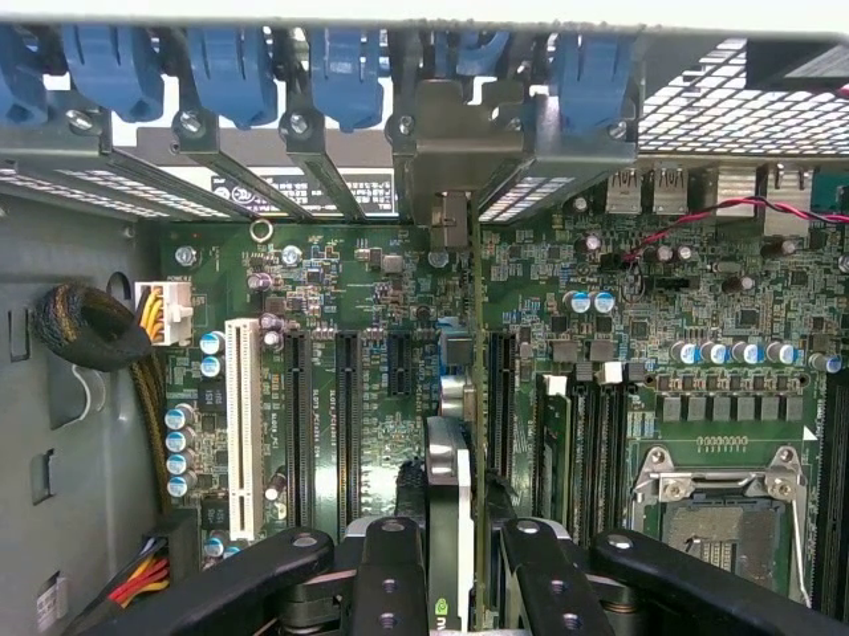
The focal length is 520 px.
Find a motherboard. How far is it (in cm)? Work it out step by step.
Pixel: (658, 380)
Endpoints: (182, 347), (825, 406)
Size in the image = √((825 − 182)² + (406 − 347)²) = 646 px
Real size ≈ 26.8 cm
Distance from the camera = focal length × real size / size in the image = 520 × 26.8 / 646 = 21.6 cm
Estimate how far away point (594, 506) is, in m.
0.218
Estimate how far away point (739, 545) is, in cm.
22.1
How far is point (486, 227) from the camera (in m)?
0.210
